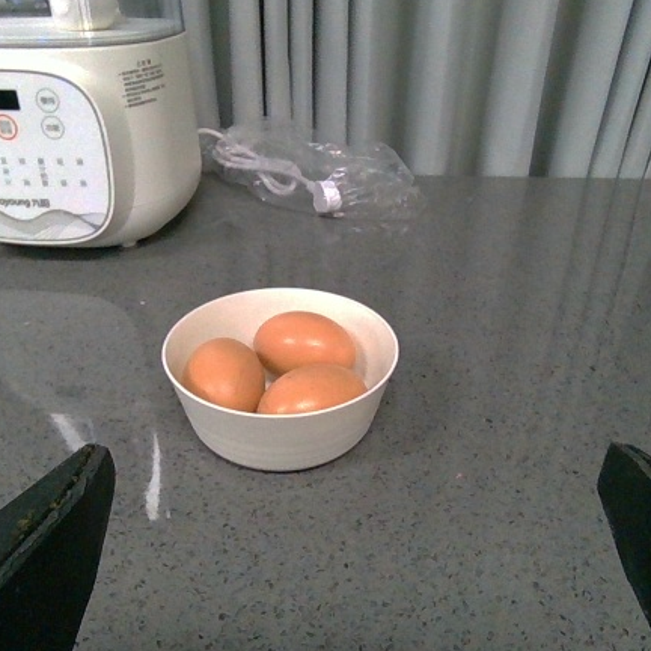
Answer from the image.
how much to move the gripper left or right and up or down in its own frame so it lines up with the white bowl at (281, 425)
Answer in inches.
It's 0.6 inches to the left and 3.9 inches down in the gripper's frame.

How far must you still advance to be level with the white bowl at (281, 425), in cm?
The white bowl at (281, 425): 12.9 centimeters.

